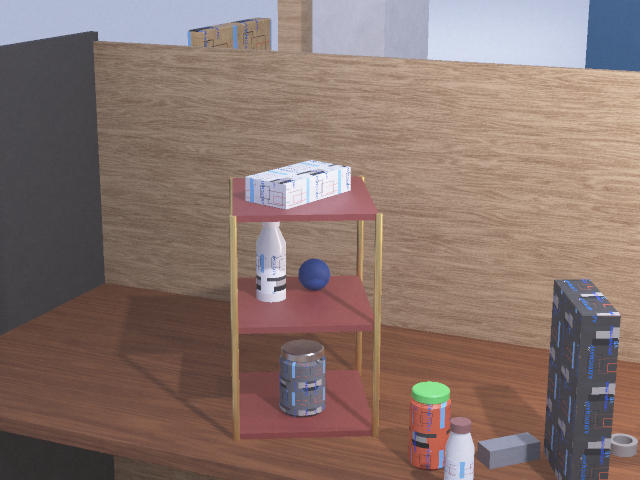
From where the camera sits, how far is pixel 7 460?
2471 millimetres

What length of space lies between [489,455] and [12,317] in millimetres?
1100

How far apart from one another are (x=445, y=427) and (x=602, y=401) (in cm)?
25.3

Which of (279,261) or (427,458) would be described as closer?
(427,458)

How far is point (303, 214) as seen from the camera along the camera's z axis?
1842 mm

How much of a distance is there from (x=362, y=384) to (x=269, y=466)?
344 mm

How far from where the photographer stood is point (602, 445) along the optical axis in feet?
5.630

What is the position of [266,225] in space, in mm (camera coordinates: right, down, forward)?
(-91, -25, 1980)

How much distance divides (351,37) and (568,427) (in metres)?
2.640

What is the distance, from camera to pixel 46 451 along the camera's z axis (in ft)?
8.525

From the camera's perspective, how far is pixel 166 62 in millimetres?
2524

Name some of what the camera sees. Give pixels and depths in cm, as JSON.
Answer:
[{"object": "bottle", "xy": [459, 451], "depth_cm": 168.6}]

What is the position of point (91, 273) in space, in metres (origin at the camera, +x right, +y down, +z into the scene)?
(-0.524, 0.077, 2.682)

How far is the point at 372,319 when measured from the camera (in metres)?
1.924

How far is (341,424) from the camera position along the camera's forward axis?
1971 mm

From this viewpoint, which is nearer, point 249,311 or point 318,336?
point 249,311

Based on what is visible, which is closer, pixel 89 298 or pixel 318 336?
pixel 318 336

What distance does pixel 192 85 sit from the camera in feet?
8.242
